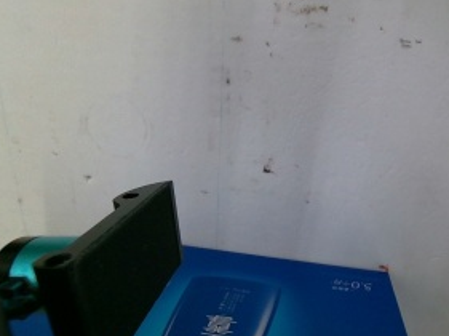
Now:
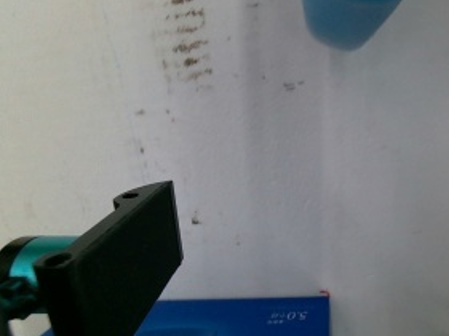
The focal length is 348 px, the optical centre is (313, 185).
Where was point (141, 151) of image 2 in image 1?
[227, 82]
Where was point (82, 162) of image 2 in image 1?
[157, 82]
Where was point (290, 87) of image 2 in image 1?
[406, 44]
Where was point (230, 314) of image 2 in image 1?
[289, 274]
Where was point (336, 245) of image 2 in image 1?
[409, 221]
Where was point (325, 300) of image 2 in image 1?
[385, 275]
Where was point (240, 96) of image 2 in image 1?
[351, 43]
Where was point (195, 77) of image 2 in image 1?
[308, 12]
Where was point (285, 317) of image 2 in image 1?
[349, 285]
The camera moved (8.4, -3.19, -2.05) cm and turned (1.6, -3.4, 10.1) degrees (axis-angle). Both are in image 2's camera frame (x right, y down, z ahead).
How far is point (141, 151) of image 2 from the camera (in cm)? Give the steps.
Same point in image 1: (227, 82)
Lens distortion: small
With the camera's turn undone = (227, 82) rotated by (-1.6, 3.4, -10.1) degrees = (234, 108)
Disparity in x = 234 - 141 = 93 px
Pixels from centre = 234 - 313 = -79 px
Depth = (focal length × move right - pixels from centre × move ahead) / disparity = (348 × 8.4 - (-79) × (-2.05)) / 93 = (2923.2 - 161.95) / 93 = 2761.25 / 93 = 29.7 cm
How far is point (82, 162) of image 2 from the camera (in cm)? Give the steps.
Same point in image 1: (157, 82)
Lens distortion: small
With the camera's turn undone = (157, 82) rotated by (-1.6, 3.4, -10.1) degrees = (168, 121)
Disparity in x = 168 - 82 = 86 px
Pixels from centre = 168 - 313 = -145 px
Depth = (focal length × move right - pixels from centre × move ahead) / disparity = (348 × 8.4 - (-145) × (-2.05)) / 86 = (2923.2 - 297.25) / 86 = 2625.95 / 86 = 30.5 cm
